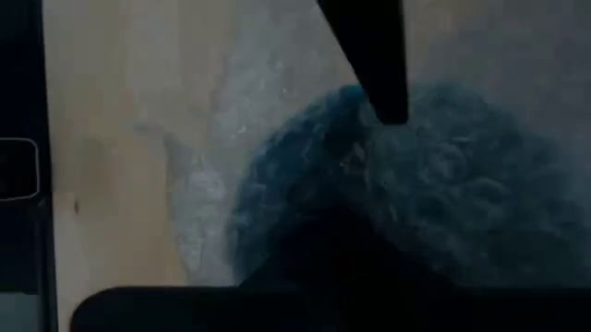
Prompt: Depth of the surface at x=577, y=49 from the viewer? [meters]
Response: The range from the camera to the surface at x=577, y=49 is 0.145 m.

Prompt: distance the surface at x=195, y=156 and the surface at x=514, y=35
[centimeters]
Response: The actual distance between the surface at x=195, y=156 and the surface at x=514, y=35 is close to 19.4 cm.

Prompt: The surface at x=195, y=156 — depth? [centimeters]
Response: The camera sees the surface at x=195, y=156 at a depth of 19.8 cm.

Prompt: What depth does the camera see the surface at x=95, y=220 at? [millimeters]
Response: Seen from the camera, the surface at x=95, y=220 lies at a depth of 220 mm.

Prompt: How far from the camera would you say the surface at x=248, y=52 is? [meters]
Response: The distance between the lens and the surface at x=248, y=52 is 0.186 m.

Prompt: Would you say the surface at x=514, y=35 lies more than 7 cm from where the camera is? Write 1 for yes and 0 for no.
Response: 1

